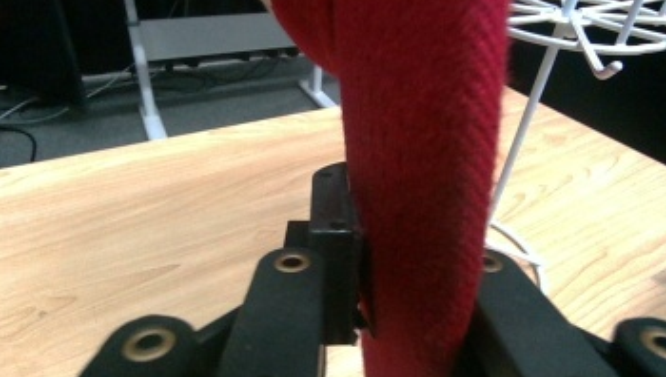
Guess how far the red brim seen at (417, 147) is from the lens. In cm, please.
5.9 centimeters
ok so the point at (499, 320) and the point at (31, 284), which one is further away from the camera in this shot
The point at (31, 284)
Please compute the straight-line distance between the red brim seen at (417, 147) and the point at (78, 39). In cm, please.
195.3 centimeters
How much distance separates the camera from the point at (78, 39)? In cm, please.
161.3 centimeters
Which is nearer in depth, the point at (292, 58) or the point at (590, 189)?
The point at (590, 189)
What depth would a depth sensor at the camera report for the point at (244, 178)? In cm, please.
41.4 centimeters
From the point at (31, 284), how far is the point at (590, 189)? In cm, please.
53.0 centimeters
